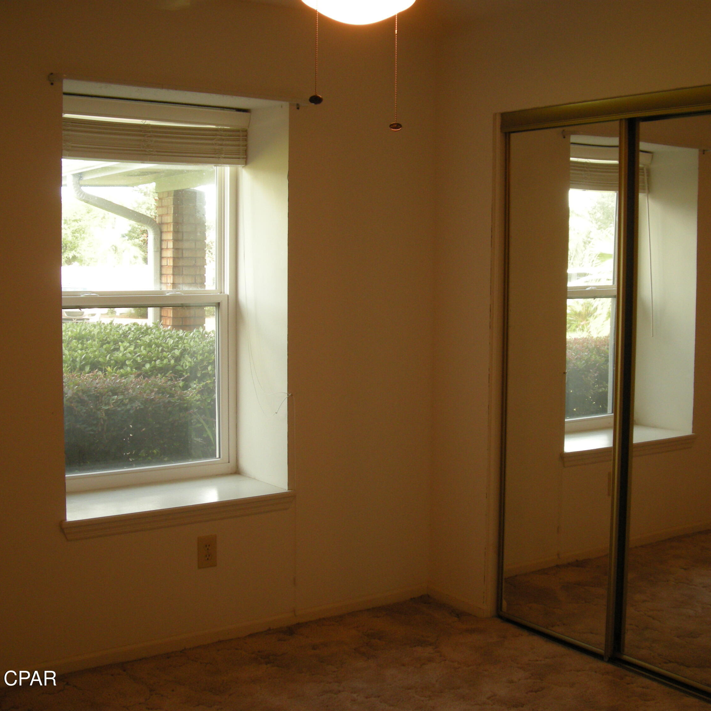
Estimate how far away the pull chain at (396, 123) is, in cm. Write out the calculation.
Opposite edges: (395, 14), (395, 130)
Physical size ~ 26.0 cm
Size in the image = 130 - 14 = 116 px
Focal length ~ 1010 px
Depth = focal length * physical size / size in the image = 1010 * 26.0 / 116 = 226.4 cm
